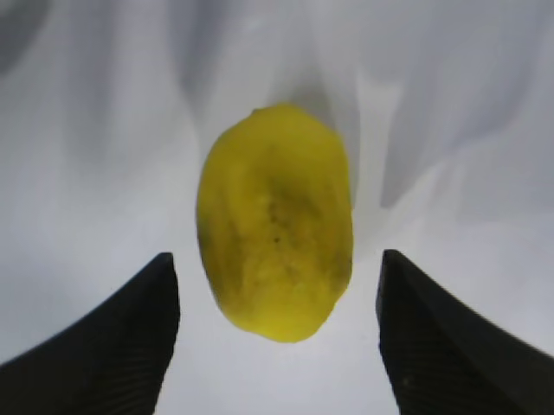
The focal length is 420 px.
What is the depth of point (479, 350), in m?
0.073
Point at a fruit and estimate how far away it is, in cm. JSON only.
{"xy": [273, 222], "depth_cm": 10.9}
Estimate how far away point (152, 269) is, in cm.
10.4
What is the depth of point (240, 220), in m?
0.110
